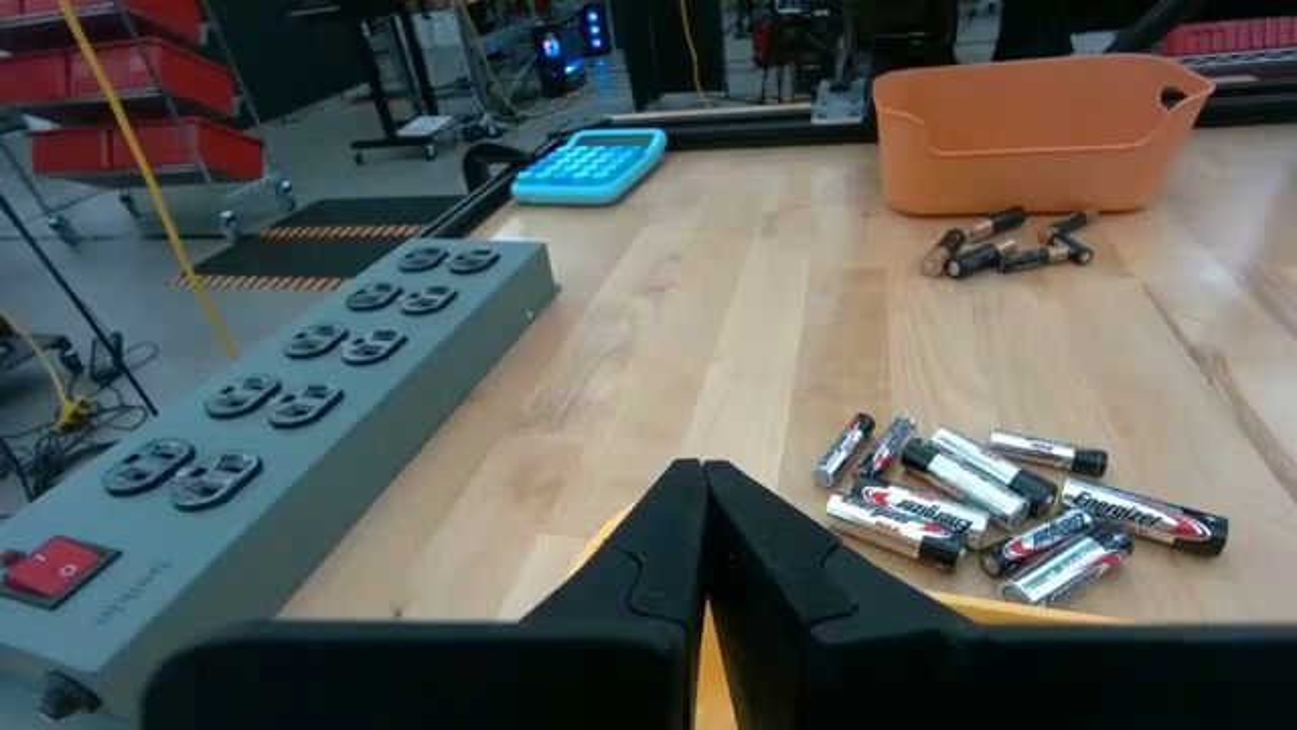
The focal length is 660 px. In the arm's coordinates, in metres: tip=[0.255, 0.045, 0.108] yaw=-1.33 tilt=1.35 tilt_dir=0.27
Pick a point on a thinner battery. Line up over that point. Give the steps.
Thinner battery: pixel (912, 536)
Where the gripper would land: below the picture
Gap right in the picture ≈ 0.068 m
Gap up in the picture ≈ 0.084 m
Picture right, in the arm's axes = (cos(yaw), sin(yaw)) = (cos(-1.33), sin(-1.33)) = (0.238, -0.971)
Picture up, in the arm's axes = (-sin(yaw), cos(yaw)) = (0.971, 0.238)
Move = gap right * picture right + gap up * picture up = 0.068 * (0.238, -0.971) + 0.084 * (0.971, 0.238) = (0.098, -0.046) m
Target = tip + move = (0.255, 0.045) + (0.098, -0.046) = (0.353, -0.001) m
Distance to move = sqrt(0.098^2 + (-0.046)^2) = 0.108 m
Lined up before moving (within 0.02 m)? 0.108 >= 0.02, so no
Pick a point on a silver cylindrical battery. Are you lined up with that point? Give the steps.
Silver cylindrical battery: pixel (947, 475)
Where the gripper would land: below the picture
Gap right in the picture ≈ 0.091 m
Gap up in the picture ≈ 0.114 m
Picture right, in the arm's axes = (cos(yaw), sin(yaw)) = (cos(-1.33), sin(-1.33)) = (0.238, -0.971)
Picture up, in the arm's axes = (-sin(yaw), cos(yaw)) = (0.971, 0.238)
Move = gap right * picture right + gap up * picture up = 0.091 * (0.238, -0.971) + 0.114 * (0.971, 0.238) = (0.132, -0.061) m
Target = tip + move = (0.255, 0.045) + (0.132, -0.061) = (0.387, -0.016) m
Distance to move = sqrt(0.132^2 + (-0.061)^2) = 0.145 m
Lined up (within 0.02 m)? 0.145 >= 0.02, so no
